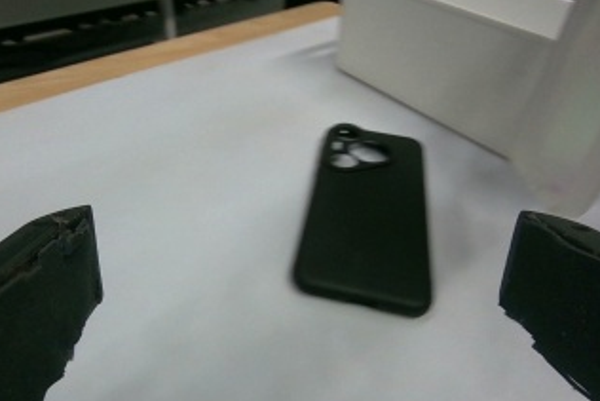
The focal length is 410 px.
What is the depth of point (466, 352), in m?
0.207
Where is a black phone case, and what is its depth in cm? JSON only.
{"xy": [369, 225], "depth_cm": 25.5}
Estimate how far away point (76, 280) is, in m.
0.079
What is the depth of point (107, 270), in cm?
23.5
